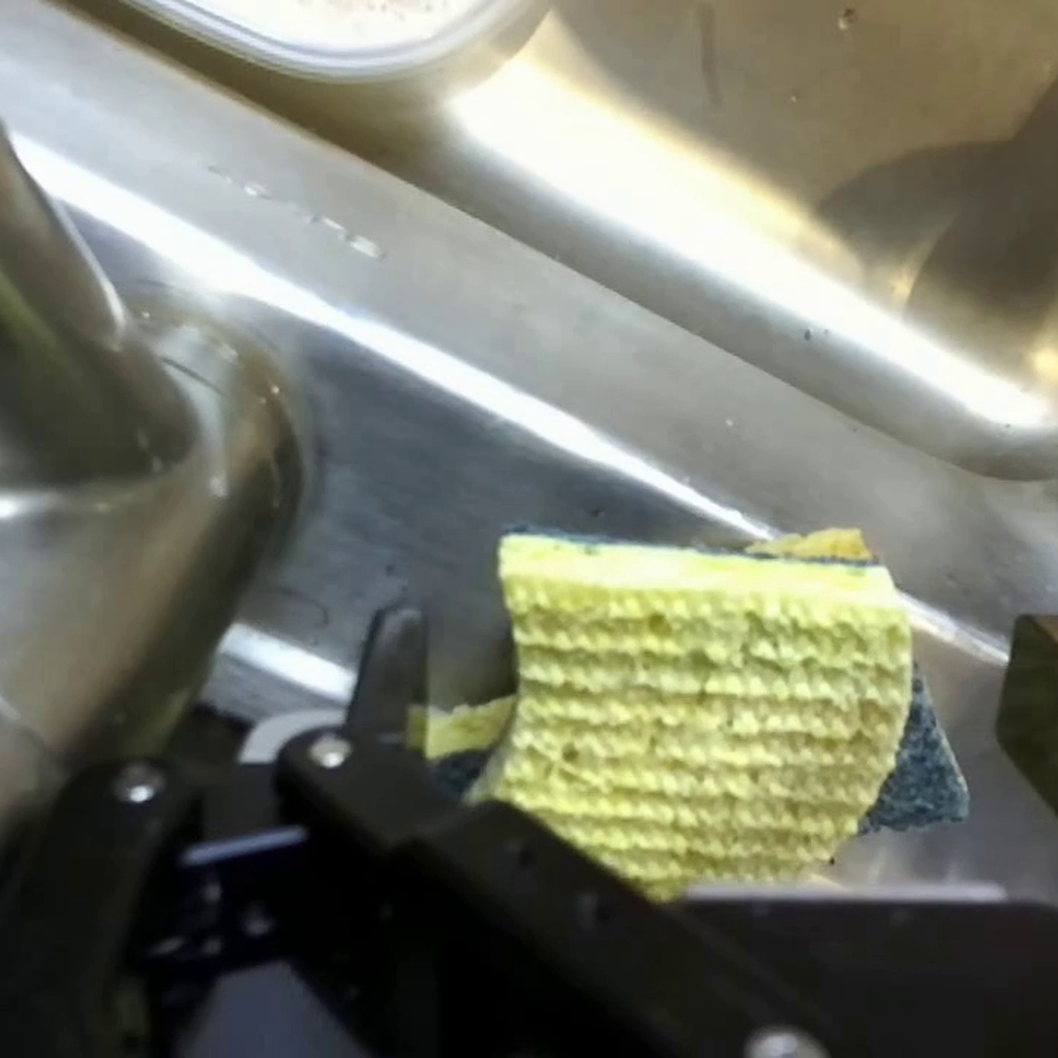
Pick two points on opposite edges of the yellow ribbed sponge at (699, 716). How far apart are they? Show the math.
True span ≈ 6.6 cm
Endpoints: (513, 714), (903, 720)
Span in the image = √((903 - 513)² + (720 - 714)²) = 390 px
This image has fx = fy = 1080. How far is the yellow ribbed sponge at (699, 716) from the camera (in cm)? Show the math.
Distance from the camera = focal length · true span / span in the image = 1080 · 6.6 / 390 = 18.3 cm
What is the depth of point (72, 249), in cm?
13.1
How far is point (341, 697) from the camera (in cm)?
23.8
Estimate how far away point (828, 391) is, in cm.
29.8
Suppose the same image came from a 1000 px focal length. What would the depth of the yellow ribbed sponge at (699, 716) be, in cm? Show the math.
Distance from the camera = focal length · true span / span in the image = 1000 · 6.6 / 390 = 16.9 cm
